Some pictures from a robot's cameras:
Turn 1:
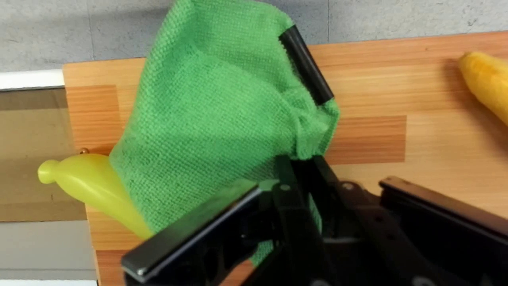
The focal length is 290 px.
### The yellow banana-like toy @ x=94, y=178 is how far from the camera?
18.7 cm.

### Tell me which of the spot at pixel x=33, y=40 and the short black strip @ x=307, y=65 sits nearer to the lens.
The short black strip @ x=307, y=65.

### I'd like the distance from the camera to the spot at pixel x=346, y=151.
18.5 cm.

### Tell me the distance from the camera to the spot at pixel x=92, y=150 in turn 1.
20.8 cm.

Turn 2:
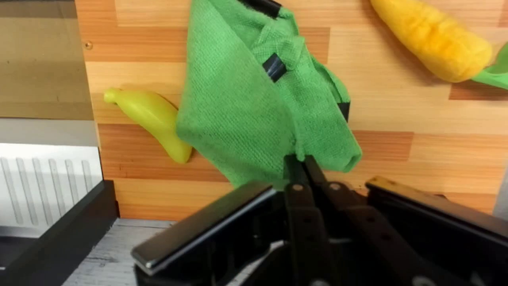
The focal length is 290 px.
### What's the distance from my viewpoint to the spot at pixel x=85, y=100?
39.6 cm.

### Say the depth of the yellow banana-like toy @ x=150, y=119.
26.7 cm.

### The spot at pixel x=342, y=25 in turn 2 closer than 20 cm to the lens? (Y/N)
N.

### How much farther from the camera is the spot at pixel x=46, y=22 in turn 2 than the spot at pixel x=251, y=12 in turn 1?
18.1 cm.

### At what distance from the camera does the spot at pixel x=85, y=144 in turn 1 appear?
20.8 cm.

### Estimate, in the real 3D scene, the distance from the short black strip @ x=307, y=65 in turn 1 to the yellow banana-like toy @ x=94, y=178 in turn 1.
15.0 cm.

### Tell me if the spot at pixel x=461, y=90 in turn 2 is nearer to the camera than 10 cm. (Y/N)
N.

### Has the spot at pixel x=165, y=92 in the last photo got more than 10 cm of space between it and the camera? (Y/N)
Y.

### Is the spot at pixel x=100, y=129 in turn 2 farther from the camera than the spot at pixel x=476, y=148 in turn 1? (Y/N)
Y.

